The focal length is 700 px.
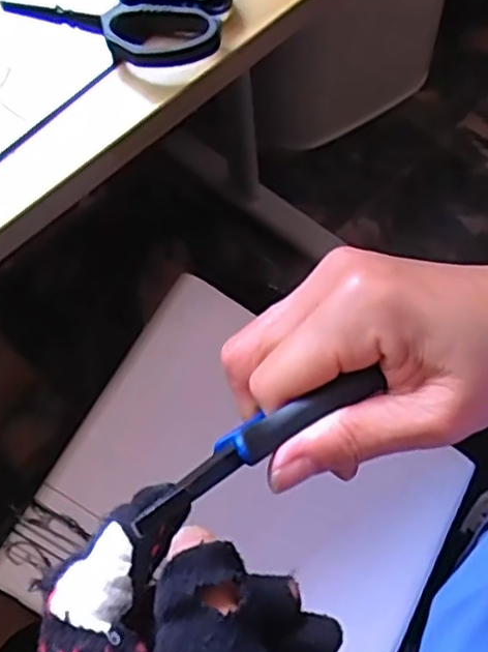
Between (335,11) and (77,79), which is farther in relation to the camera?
(335,11)

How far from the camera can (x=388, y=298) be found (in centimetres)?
22.7

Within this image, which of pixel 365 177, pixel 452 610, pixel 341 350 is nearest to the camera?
pixel 341 350

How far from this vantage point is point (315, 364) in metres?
0.234

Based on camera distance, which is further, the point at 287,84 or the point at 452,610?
the point at 287,84

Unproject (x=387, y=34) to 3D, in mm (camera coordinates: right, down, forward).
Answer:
(250, -507, 1209)

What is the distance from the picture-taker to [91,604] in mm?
212

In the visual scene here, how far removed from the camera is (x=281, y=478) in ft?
0.763

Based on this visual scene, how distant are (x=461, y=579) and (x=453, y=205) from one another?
0.920 m

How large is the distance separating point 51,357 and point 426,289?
0.907m

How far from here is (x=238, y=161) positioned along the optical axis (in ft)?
3.857

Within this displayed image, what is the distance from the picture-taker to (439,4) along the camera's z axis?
1.191 m

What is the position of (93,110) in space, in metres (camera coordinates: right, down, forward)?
(-0.065, -0.093, 0.304)

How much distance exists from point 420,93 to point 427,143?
0.401ft

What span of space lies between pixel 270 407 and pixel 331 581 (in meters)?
0.194

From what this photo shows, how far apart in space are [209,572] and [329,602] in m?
0.218

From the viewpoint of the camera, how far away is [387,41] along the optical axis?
1230 millimetres

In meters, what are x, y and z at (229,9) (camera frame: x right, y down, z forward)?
(-0.006, -0.137, 0.303)

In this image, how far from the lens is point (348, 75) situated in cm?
129.0

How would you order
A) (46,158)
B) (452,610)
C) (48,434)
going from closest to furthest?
1. (46,158)
2. (452,610)
3. (48,434)

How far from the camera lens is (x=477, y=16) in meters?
1.378

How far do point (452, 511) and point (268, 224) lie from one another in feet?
2.782

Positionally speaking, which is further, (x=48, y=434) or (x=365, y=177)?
(x=365, y=177)
